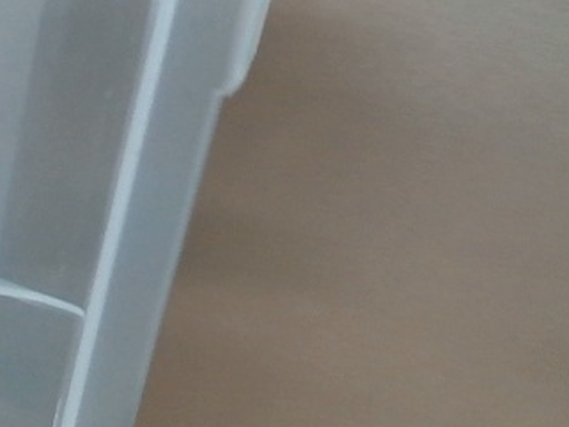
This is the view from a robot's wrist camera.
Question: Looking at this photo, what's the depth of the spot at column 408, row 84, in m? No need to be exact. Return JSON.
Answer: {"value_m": 0.29}

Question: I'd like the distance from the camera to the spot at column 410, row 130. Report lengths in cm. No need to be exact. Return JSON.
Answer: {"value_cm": 29}

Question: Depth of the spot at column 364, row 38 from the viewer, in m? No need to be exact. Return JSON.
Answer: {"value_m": 0.29}

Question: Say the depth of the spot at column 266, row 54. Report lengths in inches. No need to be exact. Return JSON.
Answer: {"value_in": 11}

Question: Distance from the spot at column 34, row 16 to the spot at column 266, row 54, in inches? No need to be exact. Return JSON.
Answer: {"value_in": 4}

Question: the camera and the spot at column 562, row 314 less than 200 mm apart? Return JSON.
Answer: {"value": false}

